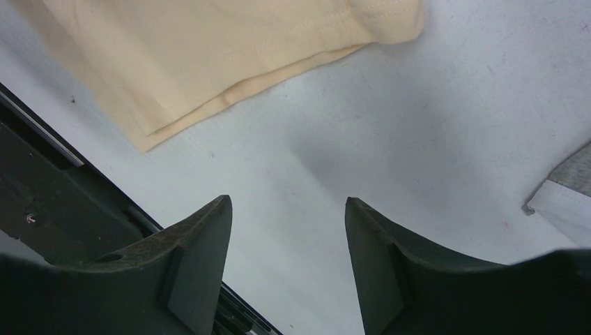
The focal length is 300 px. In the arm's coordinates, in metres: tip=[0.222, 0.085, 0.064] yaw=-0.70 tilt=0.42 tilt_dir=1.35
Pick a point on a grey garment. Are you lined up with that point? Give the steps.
Grey garment: at (570, 183)
Spot straight below the gripper: (305, 153)
Offset right in the picture ≈ 0.150 m
Offset up in the picture ≈ 0.000 m
Picture right, in the arm's axes = (cos(yaw), sin(yaw)) = (cos(-0.70), sin(-0.70)) = (0.765, -0.644)
Picture up, in the arm's axes = (-sin(yaw), cos(yaw)) = (0.644, 0.765)
Move = offset right × picture right + offset up × picture up = 0.150 × (0.765, -0.644) + 0.000 × (0.644, 0.765) = (0.115, -0.097) m
Goal = tip + move = (0.222, 0.085) + (0.115, -0.097) = (0.337, -0.012) m
Distance to move = √(0.115² + (-0.097)²) = 0.150 m
Lined up (within 0.02 m)? 0.150 ≥ 0.02, so no
